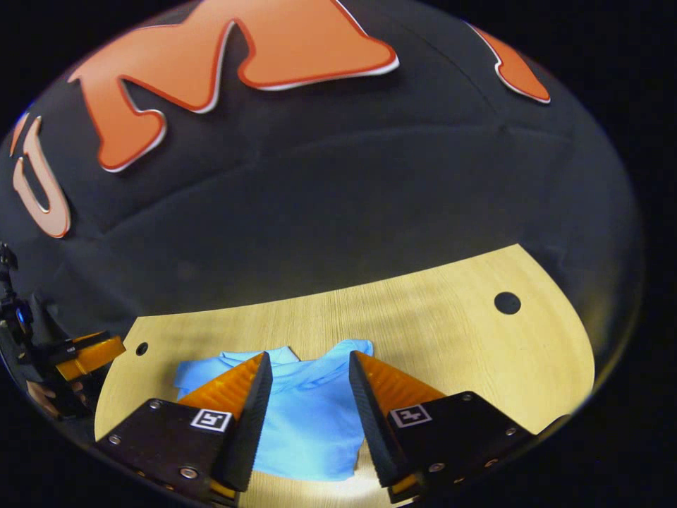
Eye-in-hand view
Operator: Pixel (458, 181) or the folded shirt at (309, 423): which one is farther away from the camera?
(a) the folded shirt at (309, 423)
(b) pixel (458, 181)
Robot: b
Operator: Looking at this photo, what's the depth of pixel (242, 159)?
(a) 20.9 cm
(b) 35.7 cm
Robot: a
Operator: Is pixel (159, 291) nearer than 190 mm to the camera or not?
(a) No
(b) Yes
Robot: a
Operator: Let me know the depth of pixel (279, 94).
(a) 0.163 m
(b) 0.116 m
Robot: a
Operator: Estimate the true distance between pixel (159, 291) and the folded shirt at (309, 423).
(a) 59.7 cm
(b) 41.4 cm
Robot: b
